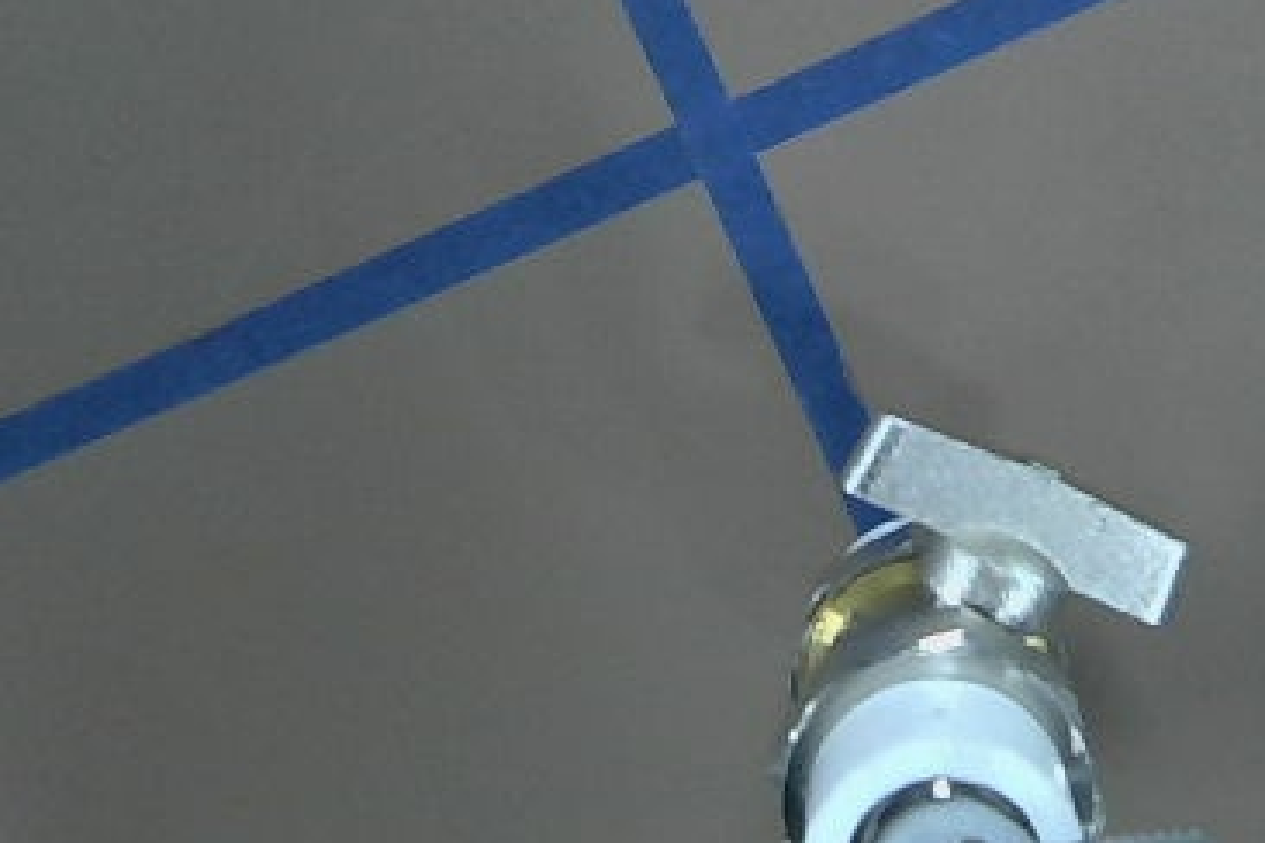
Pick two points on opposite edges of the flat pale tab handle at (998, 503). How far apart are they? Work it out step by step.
True span: about 4.7 cm
Opposite edges: (861, 444), (1176, 580)
Span in pixels = sqrt((1176 - 861)^2 + (580 - 444)^2) = 343 px
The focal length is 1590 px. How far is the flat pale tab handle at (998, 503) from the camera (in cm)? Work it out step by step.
Depth = focal length * true span / span in pixels = 1590 * 4.7 / 343 = 21.8 cm
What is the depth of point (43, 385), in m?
0.273
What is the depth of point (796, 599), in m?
0.273
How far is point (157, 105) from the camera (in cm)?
26.9
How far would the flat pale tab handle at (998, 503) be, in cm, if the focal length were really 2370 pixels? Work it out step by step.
Depth = focal length * true span / span in pixels = 2370 * 4.7 / 343 = 32.5 cm
